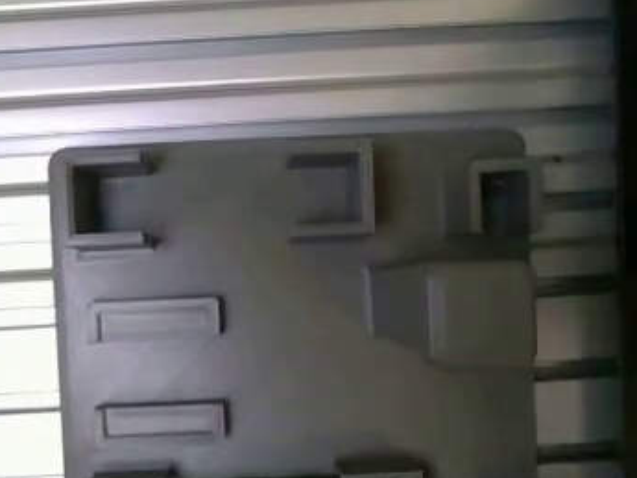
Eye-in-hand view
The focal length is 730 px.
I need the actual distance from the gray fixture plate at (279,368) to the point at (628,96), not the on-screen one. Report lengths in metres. My estimate is 0.195 metres.
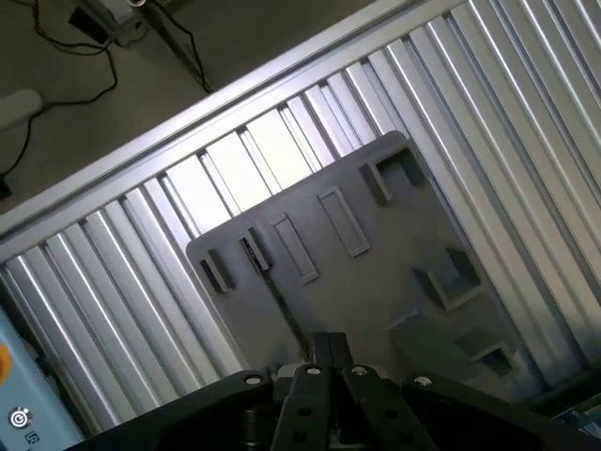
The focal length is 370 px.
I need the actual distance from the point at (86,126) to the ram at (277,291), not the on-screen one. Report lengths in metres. My estimate is 1.141 metres.
